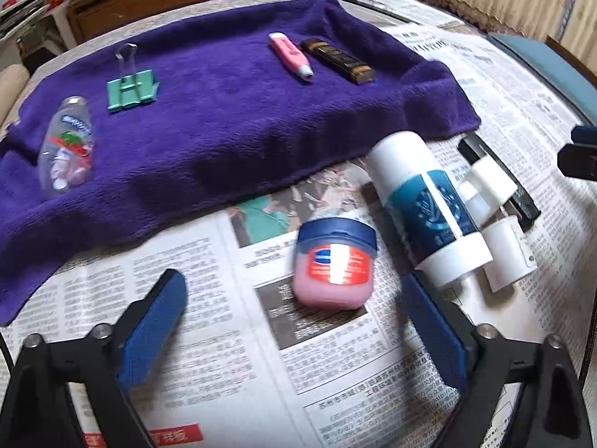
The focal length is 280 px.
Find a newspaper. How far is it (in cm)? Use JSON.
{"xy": [253, 368], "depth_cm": 9.7}
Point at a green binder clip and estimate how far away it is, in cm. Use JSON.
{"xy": [135, 89], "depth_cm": 18.7}
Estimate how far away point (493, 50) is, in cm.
32.8
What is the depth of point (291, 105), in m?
0.187
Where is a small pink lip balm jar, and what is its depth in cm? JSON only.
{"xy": [334, 249], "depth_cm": 10.9}
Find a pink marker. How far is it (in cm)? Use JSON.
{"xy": [292, 56], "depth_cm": 21.2}
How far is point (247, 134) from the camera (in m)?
0.123
